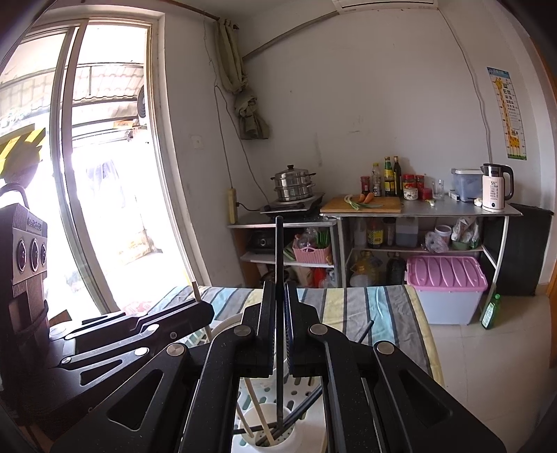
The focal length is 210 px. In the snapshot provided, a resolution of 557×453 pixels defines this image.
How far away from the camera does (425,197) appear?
1079mm

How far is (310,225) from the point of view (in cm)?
113.9

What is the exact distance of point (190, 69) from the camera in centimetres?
102.4

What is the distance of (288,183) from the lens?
4.306ft

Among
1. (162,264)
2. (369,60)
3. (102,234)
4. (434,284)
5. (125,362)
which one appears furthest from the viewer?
(162,264)

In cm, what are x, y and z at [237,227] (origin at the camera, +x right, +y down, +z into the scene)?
(-25.5, -4.2, 138.8)

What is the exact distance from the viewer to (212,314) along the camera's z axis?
142 mm

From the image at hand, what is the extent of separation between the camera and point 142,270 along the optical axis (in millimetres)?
2791

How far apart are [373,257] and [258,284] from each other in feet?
2.996

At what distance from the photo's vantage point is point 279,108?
145.9 cm

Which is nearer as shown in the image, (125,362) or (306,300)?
(125,362)

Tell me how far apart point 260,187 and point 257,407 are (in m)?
1.659

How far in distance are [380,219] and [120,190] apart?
9.267ft

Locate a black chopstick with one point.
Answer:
[279,313]

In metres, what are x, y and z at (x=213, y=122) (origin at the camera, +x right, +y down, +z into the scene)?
(-0.433, -0.756, 1.274)

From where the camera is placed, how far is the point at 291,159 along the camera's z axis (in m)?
1.573

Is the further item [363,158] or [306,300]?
[363,158]

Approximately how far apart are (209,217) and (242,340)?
131.1 centimetres
